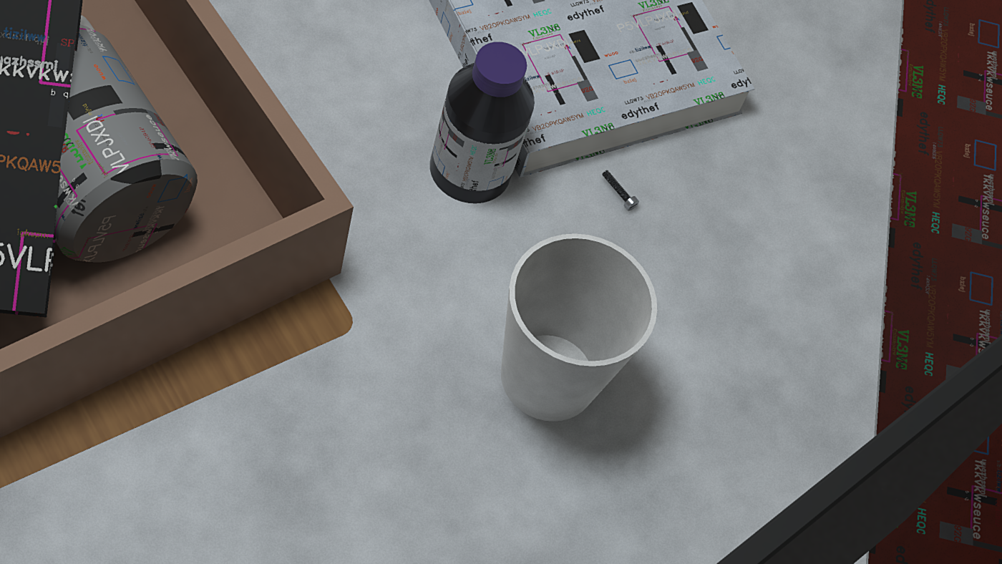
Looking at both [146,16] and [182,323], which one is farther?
[146,16]

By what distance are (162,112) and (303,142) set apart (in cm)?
12.7

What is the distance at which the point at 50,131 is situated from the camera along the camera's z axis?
3.109 ft

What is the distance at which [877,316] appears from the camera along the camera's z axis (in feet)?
3.574

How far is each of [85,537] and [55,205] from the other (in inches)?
7.09

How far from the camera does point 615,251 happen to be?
96.5 cm

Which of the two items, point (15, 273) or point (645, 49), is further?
point (645, 49)

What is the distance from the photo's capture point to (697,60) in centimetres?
113.0

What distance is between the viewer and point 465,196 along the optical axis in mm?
1071

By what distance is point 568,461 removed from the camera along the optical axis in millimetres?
1001

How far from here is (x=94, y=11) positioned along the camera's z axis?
3.596 feet

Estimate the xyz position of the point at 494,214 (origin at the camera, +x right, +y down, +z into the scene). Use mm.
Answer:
(-4, -42, 1077)

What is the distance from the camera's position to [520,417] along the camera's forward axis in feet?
3.313

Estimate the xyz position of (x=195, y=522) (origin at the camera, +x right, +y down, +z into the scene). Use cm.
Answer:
(-16.6, 13.1, 94.3)

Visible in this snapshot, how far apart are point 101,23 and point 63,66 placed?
0.480 feet

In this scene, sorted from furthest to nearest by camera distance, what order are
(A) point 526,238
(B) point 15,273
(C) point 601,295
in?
(A) point 526,238, (C) point 601,295, (B) point 15,273

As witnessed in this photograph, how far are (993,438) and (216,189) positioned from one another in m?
1.209

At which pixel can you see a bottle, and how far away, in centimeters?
(482, 125), 101.0 centimeters
